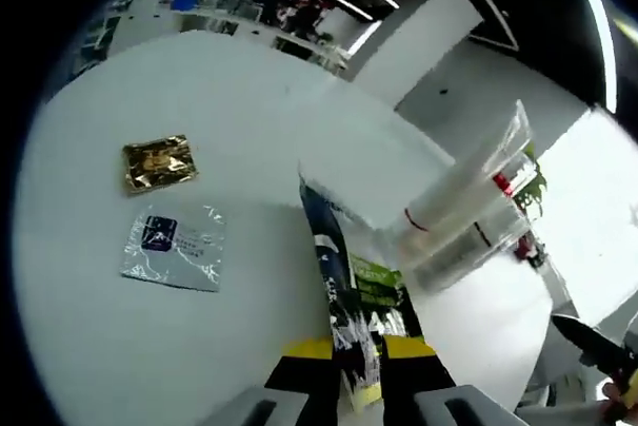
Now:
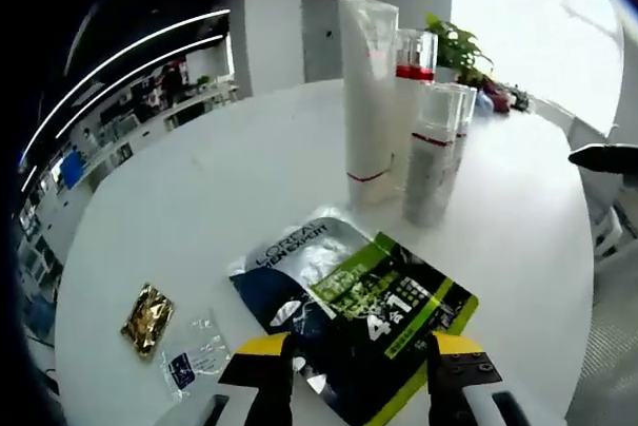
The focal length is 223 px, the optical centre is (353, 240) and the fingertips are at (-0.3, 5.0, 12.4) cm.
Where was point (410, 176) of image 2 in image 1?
[446, 248]
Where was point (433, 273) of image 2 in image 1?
[416, 324]
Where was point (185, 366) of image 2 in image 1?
[166, 232]
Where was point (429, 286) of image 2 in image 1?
[409, 330]
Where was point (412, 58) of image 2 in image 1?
[510, 174]
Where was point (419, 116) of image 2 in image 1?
[487, 214]
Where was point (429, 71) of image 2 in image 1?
[511, 190]
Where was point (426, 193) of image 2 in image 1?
[451, 268]
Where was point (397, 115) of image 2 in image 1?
[469, 201]
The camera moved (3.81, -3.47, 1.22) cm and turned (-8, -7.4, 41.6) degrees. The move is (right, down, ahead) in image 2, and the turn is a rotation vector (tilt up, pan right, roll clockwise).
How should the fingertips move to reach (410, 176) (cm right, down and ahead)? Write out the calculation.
Same point in image 1: (446, 248)
Lens distortion: too large to triangulate
Estimated depth ≈ 16.4 cm
Right of the camera ≈ 4.3 cm
Down from the camera ≈ -5.0 cm
Offset = (right, down, depth) − fingertips = (4.3, -5.0, 16.4) − (-0.3, 5.0, 12.4) = (4.6, -10.0, 4.0) cm
Between the fingers? no
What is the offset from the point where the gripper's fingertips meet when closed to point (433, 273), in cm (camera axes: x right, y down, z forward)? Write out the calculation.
Same point in image 1: (416, 324)
Lens distortion: small
Corrected for the turn = (416, 324) rotated by (8, 7.4, -41.6) degrees = (475, 222)
Disparity in y = 222 − 273 = -51 px
Pixels from centre = 222 − 240 = -18 px
Depth = (focal length × move down − pixels from centre × move ahead) / disparity = (223 × (-3.47) − (-18) × 1.22) / (-51) = (-773.81 − (-21.96)) / (-51) = -751.85 / (-51) = 14.7 cm
Right of the camera ≈ 5.5 cm
Down from the camera ≈ 2.3 cm
Offset = (right, down, depth) − fingertips = (5.5, 2.3, 14.7) − (-0.3, 5.0, 12.4) = (5.8, -2.7, 2.3) cm
Between the fingers? no
